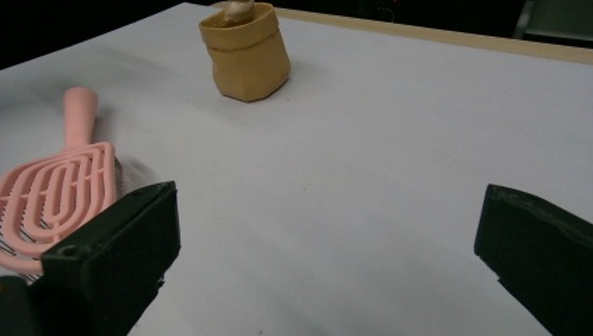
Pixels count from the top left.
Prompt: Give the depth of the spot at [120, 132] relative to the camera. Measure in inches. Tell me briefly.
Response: Approximately 12.2 inches.

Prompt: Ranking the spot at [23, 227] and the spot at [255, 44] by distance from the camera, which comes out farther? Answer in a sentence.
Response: The spot at [255, 44] is further away.

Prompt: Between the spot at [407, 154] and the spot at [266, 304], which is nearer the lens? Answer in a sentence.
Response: The spot at [266, 304] is closer.

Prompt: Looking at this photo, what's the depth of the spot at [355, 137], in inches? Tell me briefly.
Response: Looks like 10.2 inches.

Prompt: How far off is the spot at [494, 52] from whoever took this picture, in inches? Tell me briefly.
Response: Close to 13.3 inches.

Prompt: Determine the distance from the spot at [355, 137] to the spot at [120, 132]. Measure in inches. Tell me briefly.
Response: 9.3 inches

